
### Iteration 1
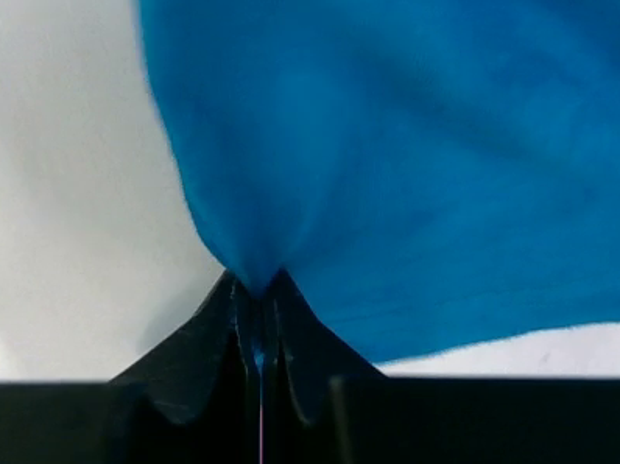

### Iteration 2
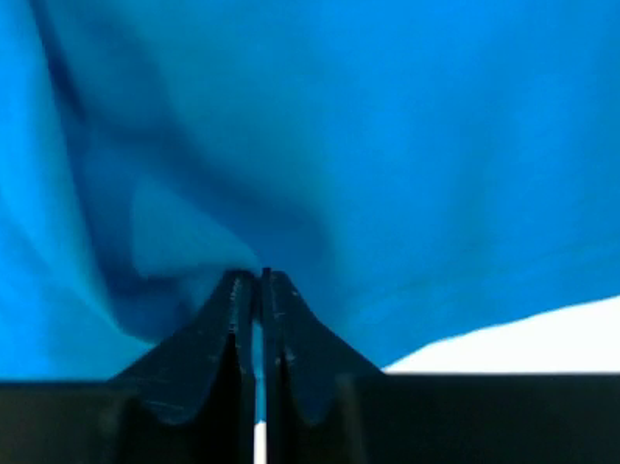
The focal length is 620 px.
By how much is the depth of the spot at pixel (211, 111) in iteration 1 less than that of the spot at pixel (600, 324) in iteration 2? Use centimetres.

7.9

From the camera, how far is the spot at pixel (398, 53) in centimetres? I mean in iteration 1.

11.5

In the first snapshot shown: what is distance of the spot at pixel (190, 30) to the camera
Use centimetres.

11.1

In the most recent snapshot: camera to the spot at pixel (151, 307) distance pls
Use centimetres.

16.8

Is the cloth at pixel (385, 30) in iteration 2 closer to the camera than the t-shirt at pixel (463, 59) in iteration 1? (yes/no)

no

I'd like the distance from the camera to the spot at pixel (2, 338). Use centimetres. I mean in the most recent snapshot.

17.0

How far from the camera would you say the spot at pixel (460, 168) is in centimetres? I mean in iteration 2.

16.3

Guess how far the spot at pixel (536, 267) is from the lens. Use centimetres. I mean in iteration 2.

18.2

